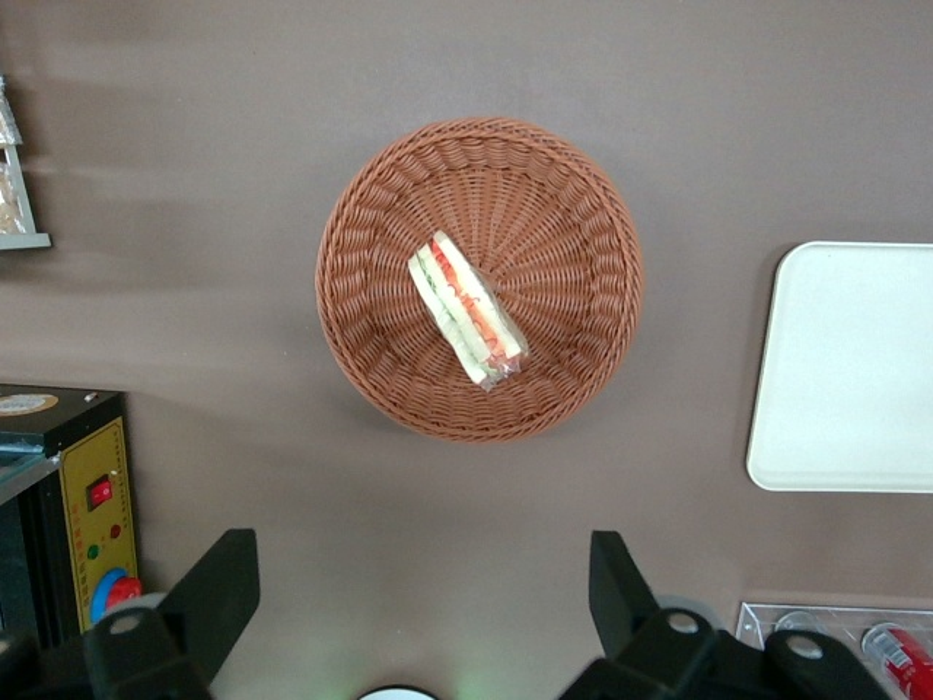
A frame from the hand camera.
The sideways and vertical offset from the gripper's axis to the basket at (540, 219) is 8.0 cm right and 11.9 cm up.
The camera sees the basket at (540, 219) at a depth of 53.0 cm.
